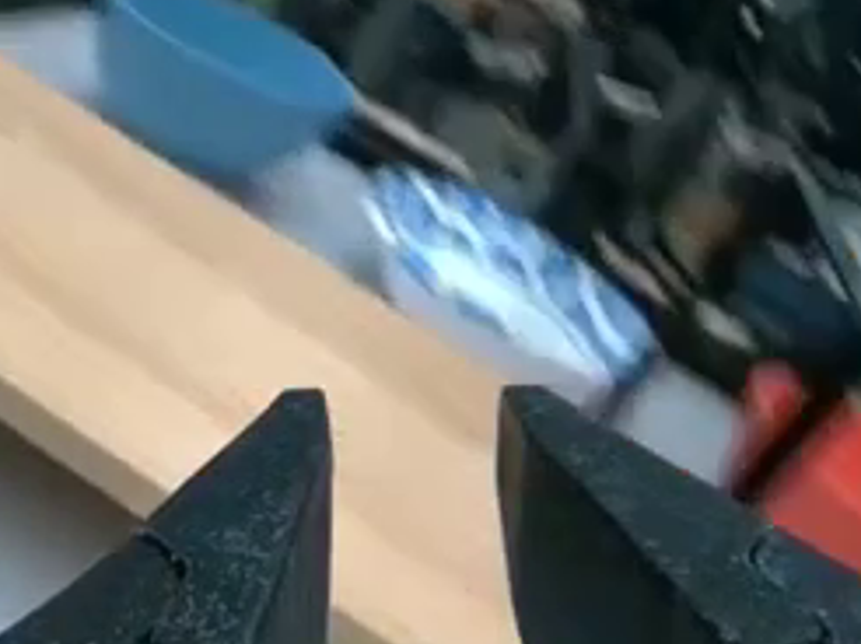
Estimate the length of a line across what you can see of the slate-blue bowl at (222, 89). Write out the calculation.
Actual size ~ 13.0 cm
Edges: (101, 21), (314, 142)
Size in the image = sqrt((314 - 101)**2 + (142 - 21)**2) = 245 px
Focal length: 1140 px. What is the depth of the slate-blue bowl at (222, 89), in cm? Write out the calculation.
Distance = focal length * actual size / size in the image = 1140 * 13.0 / 245 = 60.5 cm
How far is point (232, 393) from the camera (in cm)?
37.5
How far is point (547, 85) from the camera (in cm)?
65.1
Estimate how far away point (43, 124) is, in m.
0.490
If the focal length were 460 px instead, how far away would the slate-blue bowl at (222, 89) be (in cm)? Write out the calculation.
Distance = focal length * actual size / size in the image = 460 * 13.0 / 245 = 24.4 cm
